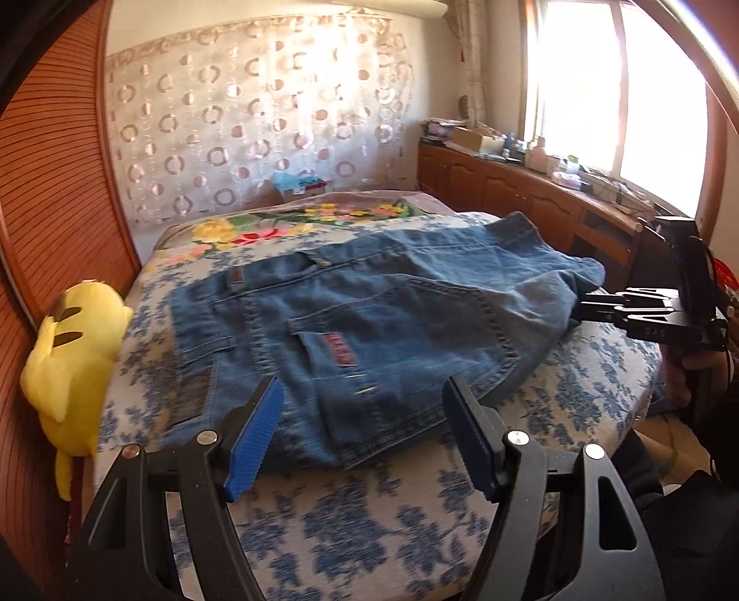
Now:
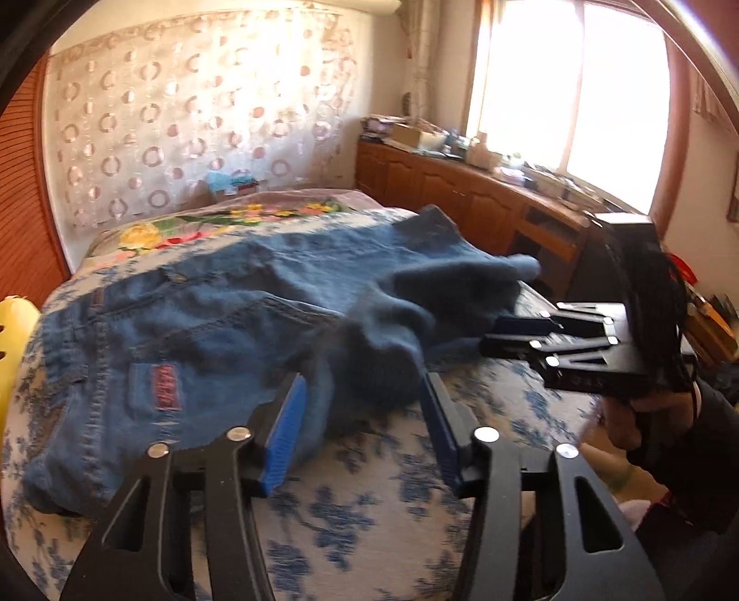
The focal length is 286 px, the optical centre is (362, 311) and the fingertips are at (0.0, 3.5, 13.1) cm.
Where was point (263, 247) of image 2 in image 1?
[394, 240]
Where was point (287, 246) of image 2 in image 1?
[411, 240]
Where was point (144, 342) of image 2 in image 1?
[301, 315]
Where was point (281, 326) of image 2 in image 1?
[430, 302]
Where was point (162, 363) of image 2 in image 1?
[326, 332]
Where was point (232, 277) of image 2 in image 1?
[372, 264]
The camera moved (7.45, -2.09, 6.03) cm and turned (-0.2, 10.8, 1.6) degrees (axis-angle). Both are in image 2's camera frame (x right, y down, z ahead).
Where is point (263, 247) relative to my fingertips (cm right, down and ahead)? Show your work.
Match in image 1: (394, 240)
Lens distortion: too large to triangulate
Depth by eye: about 28.5 cm
Right of the camera: about -10.4 cm
Down from the camera: about -6.8 cm
From the fingertips = (right, down, depth) - fingertips = (-10.4, -6.8, 28.5) - (0.0, 3.5, 13.1) = (-10.4, -10.3, 15.4) cm
If I closed now, would that point be between the fingertips? no
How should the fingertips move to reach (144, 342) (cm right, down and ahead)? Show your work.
Match in image 1: (301, 315)
Lens distortion: too large to triangulate
Depth by eye: about 18.5 cm
Right of the camera: about -18.0 cm
Down from the camera: about 2.6 cm
From the fingertips = (right, down, depth) - fingertips = (-18.0, 2.6, 18.5) - (0.0, 3.5, 13.1) = (-18.0, -0.9, 5.4) cm
If I closed now, would that point be between the fingertips? no
